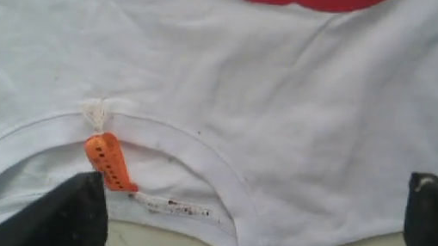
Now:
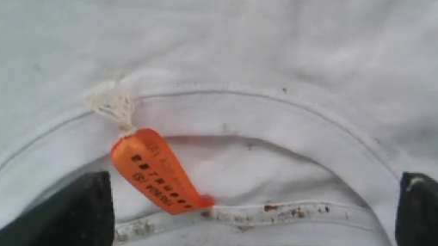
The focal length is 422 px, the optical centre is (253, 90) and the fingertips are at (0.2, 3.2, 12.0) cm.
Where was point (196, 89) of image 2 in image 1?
[147, 117]
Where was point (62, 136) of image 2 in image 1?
[58, 123]
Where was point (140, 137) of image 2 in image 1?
[105, 137]
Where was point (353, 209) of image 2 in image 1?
[223, 218]
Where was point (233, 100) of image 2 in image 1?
[167, 130]
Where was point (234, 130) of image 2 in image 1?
[163, 148]
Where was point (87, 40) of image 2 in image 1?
[91, 72]
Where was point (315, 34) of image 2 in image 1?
[224, 106]
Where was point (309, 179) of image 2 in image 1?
[200, 191]
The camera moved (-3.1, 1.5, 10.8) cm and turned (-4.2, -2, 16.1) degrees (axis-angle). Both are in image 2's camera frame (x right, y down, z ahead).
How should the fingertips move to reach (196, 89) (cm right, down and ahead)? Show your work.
Same point in image 1: (147, 117)
Lens distortion: small, but the point shifts too little to triangulate reliably
Depth by eye ≈ 16.2 cm
Right of the camera = (x - centre x) * depth / focal length = (196 - 253) * 16.2 / 422 = -2.2 cm
Down from the camera = (y - centre y) * depth / focal length = (89 - 90) * 16.2 / 422 = 0.0 cm
Offset = (right, down, depth) - fingertips = (-2.2, 0.0, 16.2) - (0.2, 3.2, 12.0) = (-2.4, -3.2, 4.2) cm
Between the fingers? no
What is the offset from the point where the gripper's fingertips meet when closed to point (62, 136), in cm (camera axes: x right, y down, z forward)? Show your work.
Same point in image 1: (58, 123)
Lens distortion: small
Corrected for the turn = (58, 123) rotated by (4.2, 2, -16.1) degrees = (89, 142)
Parallax in x = 89 - 62 = 27 px
Pixels from centre = 89 - 253 = -164 px
Depth = (focal length * move right - pixels from centre * move ahead) / parallax = (422 * (-3.1) - (-164) * 10.8) / 27 = (-1308.2 - (-1771.2)) / 27 = 463 / 27 = 17.1 cm
Right of the camera = (x - centre x) * depth / focal length = (62 - 253) * 17.1 / 422 = -7.7 cm
Down from the camera = (y - centre y) * depth / focal length = (136 - 90) * 17.1 / 422 = 1.9 cm
Offset = (right, down, depth) - fingertips = (-7.7, 1.9, 17.1) - (0.2, 3.2, 12.0) = (-7.9, -1.3, 5.1) cm
Between the fingers? no
